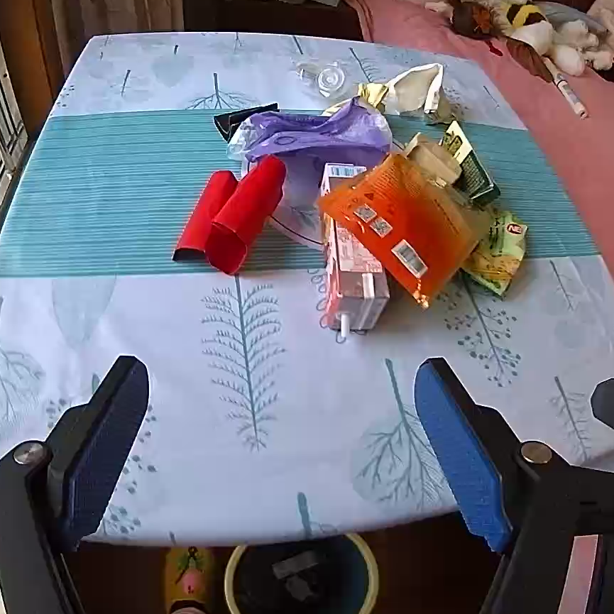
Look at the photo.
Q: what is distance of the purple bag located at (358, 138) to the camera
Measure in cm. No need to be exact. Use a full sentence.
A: The camera is separated from the purple bag located at (358, 138) by 41 centimeters.
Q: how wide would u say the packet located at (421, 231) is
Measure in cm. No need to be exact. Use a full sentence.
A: Width-wise, the packet located at (421, 231) comes in at 10 centimeters.
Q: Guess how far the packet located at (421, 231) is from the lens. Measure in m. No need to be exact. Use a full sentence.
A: From the lens, the packet located at (421, 231) is about 0.32 meters away.
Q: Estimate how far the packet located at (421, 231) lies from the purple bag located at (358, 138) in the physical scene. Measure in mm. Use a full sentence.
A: The distance from the purple bag located at (358, 138) to the packet located at (421, 231) is 132 millimeters.
